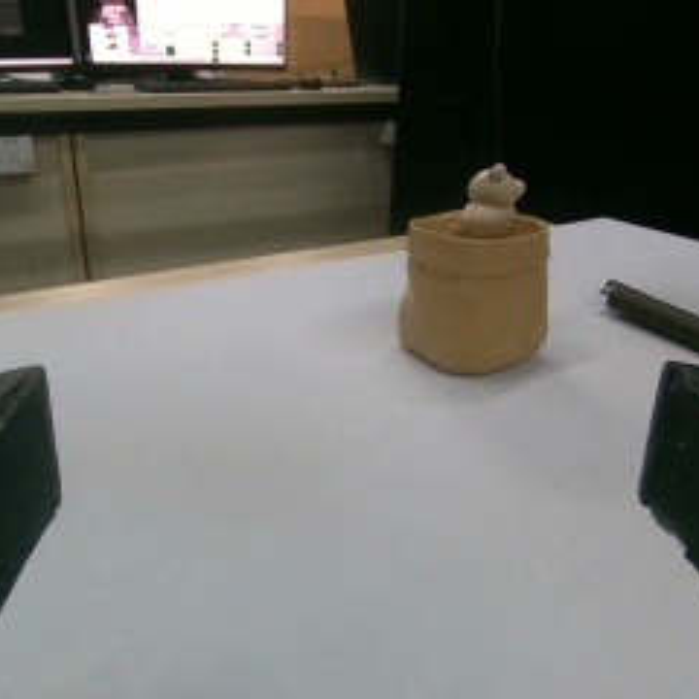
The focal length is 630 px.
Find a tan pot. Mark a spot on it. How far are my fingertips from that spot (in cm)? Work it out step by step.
Where the fingertips would meet: pixel (339, 392), depth: about 11.4 cm
Tan pot: pixel (473, 318), depth: about 33.2 cm
Forward = object depth - fingertip depth = 33.2 - 11.4 = 21.8 cm
Right of the fingertips: about 8.9 cm
Down from the fingertips: about -2.4 cm
Distance = sqrt(forward^2 + right^2 + down^2) = sqrt(21.8^2 + 8.9^2 + (-2.4)^2) = 23.7 cm
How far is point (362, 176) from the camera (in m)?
1.731
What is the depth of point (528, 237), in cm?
32.3
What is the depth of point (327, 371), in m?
0.352
